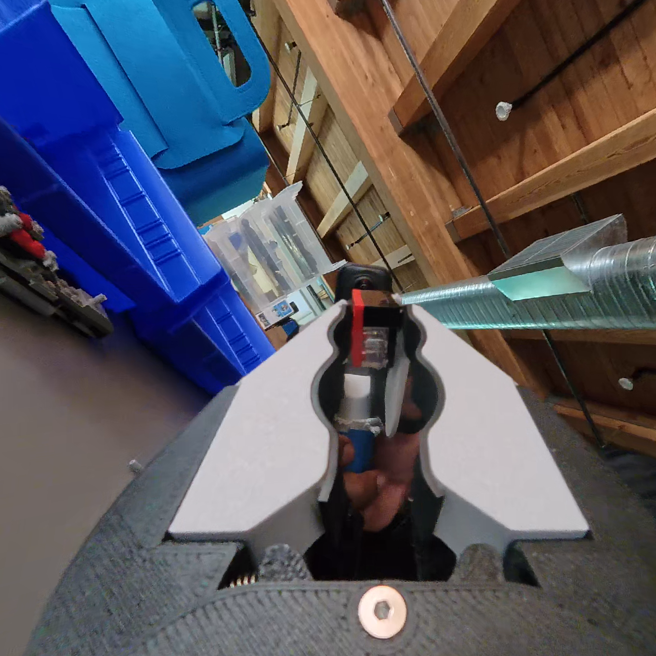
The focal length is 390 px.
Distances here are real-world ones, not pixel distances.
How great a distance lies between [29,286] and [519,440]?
0.859ft

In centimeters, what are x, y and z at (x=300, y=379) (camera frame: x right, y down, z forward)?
(-0.5, 1.4, 9.8)

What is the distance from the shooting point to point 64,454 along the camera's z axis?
18.7 cm

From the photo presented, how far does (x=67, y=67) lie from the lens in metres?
0.466

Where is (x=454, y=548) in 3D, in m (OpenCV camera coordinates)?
(0.025, 0.043, 0.070)

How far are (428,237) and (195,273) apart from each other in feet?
12.950

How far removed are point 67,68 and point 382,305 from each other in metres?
0.501

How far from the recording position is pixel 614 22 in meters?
1.992

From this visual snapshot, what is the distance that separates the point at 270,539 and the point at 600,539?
5.4 centimetres

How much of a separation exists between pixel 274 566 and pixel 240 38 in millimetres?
709

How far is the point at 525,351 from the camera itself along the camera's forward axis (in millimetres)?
4142

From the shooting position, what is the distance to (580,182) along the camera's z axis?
238.5 centimetres

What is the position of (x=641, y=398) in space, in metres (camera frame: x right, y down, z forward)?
(2.910, 0.663, 3.140)

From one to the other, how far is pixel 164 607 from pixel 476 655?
1.68 inches

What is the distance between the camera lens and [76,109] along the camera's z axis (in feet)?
1.624

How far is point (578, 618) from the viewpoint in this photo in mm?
43

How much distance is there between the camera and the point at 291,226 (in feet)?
6.353

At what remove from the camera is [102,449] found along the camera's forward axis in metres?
0.218
